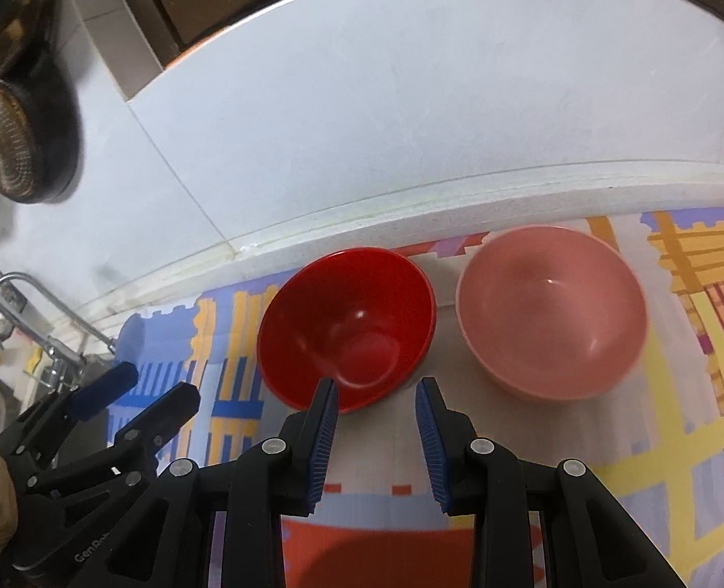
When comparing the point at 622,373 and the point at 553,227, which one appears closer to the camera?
the point at 622,373

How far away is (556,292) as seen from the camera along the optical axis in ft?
0.647

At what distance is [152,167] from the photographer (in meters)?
0.230

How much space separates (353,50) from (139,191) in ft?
0.793

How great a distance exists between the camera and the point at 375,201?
0.875ft

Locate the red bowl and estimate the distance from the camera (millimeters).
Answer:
(346, 326), 244 millimeters

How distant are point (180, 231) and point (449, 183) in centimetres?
27.5

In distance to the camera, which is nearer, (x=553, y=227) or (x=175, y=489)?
(x=175, y=489)

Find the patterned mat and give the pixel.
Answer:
[679,435]

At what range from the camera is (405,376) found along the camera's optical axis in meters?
0.159

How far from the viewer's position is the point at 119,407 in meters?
0.308

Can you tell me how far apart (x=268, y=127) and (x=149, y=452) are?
224 mm

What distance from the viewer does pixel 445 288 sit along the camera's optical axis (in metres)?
0.248

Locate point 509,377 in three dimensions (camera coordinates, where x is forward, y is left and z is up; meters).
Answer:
(0.177, -0.092, -0.052)

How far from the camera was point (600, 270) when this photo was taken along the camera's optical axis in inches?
6.77

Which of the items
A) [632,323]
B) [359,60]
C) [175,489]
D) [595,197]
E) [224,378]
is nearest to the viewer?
[175,489]

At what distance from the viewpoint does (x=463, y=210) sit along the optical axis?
253 mm

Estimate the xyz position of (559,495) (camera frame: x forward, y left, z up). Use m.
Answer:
(0.053, -0.047, -0.048)

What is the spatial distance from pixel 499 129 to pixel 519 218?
8.3cm
